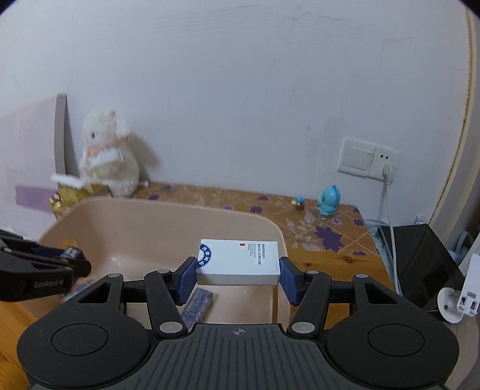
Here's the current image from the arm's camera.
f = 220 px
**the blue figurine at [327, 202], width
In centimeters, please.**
Side to side, the width of the blue figurine at [327, 202] is about 4.4 cm.

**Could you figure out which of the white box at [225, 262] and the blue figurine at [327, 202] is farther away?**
From the camera's viewpoint, the farther of the white box at [225, 262] and the blue figurine at [327, 202] is the blue figurine.

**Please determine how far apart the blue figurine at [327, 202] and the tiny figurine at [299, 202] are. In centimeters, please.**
Measured in 3D, the distance from the blue figurine at [327, 202] to the tiny figurine at [299, 202] is 6.7 cm.

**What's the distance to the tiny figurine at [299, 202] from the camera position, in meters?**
The tiny figurine at [299, 202] sits 0.516 m from the camera.

